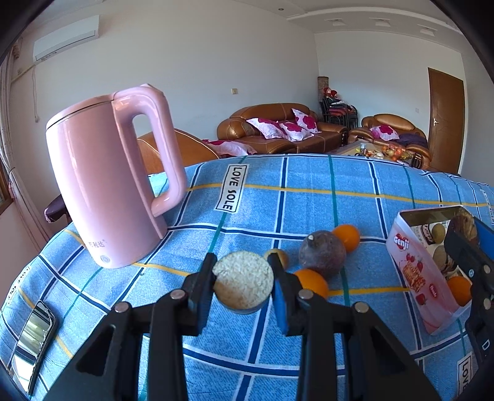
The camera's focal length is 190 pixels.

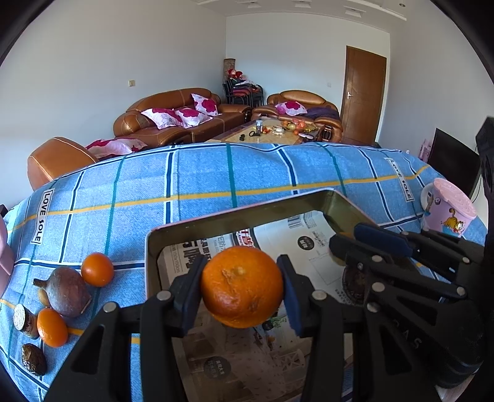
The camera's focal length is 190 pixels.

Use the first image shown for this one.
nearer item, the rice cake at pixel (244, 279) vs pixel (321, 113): the rice cake at pixel (244, 279)
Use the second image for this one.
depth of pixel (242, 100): 3165 mm
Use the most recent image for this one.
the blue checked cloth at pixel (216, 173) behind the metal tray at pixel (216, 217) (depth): 62 mm
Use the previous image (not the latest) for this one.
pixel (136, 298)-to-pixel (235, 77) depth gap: 1966 mm
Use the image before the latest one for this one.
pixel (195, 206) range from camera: 288 mm
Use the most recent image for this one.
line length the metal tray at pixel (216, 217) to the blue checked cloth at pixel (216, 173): 81 mm
